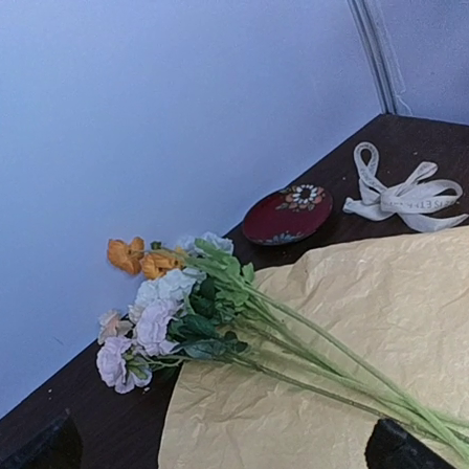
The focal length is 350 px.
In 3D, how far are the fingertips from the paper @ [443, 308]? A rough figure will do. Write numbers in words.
Thirty-three centimetres

